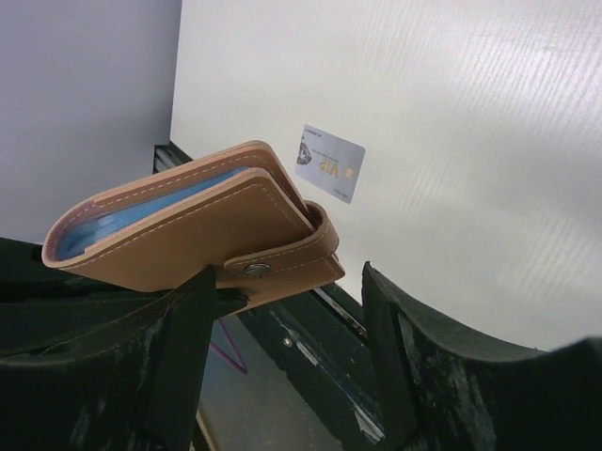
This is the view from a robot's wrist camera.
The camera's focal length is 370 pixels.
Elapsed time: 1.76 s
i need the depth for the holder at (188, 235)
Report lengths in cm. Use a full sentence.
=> In camera coordinates, the holder at (188, 235) has a depth of 11.3 cm.
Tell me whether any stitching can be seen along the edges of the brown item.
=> Yes, there is stitching along its edges.
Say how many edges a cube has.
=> A cube has 12 edges.
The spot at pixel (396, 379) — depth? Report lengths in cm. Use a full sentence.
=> The range from the camera to the spot at pixel (396, 379) is 9.7 cm.
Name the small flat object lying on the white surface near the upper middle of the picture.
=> It is a silver-grey card that looks like a bank card.
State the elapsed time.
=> The elapsed time is 1.76 s.
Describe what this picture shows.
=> A black gripper is by a brown leather-like case with a snap and a blue lining, above a white surface where a grey card lies.
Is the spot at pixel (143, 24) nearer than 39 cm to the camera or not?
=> no
